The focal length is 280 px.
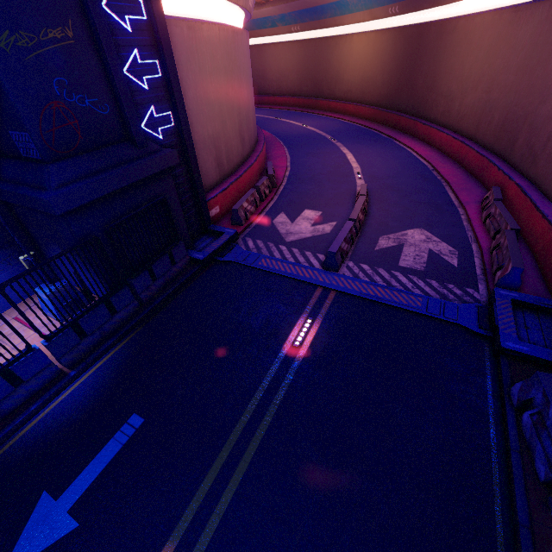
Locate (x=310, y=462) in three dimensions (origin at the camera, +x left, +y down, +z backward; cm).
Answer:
(-71, 381, -563)

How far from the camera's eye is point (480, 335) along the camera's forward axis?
776cm

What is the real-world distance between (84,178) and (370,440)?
9.65 metres

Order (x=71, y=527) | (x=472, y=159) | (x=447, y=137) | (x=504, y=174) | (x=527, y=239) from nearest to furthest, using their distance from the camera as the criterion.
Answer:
(x=71, y=527)
(x=527, y=239)
(x=504, y=174)
(x=472, y=159)
(x=447, y=137)

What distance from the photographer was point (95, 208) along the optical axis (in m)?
7.98

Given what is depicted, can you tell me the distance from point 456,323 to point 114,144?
457 inches

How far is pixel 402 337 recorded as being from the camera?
311 inches

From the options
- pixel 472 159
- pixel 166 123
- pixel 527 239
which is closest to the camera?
pixel 166 123

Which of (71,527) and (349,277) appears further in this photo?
(349,277)

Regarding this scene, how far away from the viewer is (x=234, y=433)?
6.16m

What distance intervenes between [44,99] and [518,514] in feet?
42.6

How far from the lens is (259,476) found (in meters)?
5.50

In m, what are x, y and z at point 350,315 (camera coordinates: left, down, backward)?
(-2.34, 1.23, -8.67)

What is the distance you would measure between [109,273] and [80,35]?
6328 millimetres

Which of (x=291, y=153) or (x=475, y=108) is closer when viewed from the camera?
(x=475, y=108)

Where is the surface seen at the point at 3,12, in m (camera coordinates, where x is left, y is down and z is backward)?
(5.69, -5.51, -5.77)

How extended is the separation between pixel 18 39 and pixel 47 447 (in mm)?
9033

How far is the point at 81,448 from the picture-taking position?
609 cm

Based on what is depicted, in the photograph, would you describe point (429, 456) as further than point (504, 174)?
No

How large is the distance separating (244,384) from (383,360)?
3712mm

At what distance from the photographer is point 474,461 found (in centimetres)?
548

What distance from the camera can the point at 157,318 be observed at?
9047 mm

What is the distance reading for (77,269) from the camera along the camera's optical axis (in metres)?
9.24
